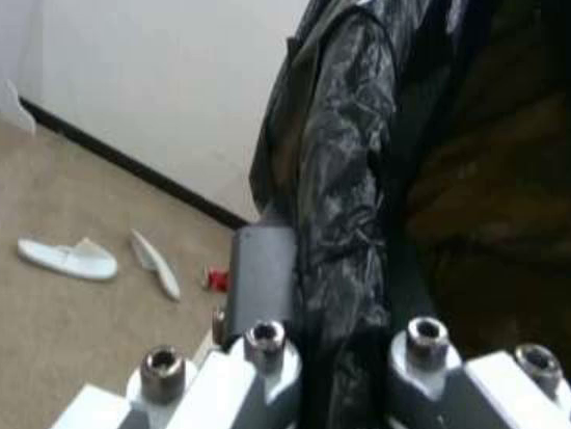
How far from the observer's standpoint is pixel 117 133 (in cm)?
198.1

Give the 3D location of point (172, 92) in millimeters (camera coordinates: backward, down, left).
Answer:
(-1990, -363, 448)

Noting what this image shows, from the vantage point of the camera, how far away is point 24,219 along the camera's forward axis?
4.457 feet

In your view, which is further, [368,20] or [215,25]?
[215,25]

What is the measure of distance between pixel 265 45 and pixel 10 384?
1.39 metres

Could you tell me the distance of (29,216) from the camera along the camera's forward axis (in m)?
1.39

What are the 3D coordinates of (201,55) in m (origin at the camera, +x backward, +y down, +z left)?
(-1.981, -0.471, 0.330)

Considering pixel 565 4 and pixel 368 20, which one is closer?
pixel 368 20

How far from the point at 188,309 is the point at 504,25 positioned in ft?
4.49

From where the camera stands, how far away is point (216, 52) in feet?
6.53

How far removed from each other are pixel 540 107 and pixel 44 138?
6.283ft

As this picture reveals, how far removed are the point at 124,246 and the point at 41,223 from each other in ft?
0.81

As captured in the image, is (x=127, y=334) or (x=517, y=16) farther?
(x=127, y=334)

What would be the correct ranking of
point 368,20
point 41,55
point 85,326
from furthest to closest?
point 41,55 > point 85,326 > point 368,20

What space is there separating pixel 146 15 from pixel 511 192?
1895 mm

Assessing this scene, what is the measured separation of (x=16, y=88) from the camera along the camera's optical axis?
6.125ft

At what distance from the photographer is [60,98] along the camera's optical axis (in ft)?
6.26

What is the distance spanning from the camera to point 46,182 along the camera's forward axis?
1.58m

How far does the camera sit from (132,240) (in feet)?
5.08

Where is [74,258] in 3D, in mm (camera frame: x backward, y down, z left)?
(-1299, 85, 554)

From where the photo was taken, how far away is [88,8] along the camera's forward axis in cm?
185.8

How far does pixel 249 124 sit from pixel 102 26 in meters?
0.63

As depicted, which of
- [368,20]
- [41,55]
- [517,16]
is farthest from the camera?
[41,55]
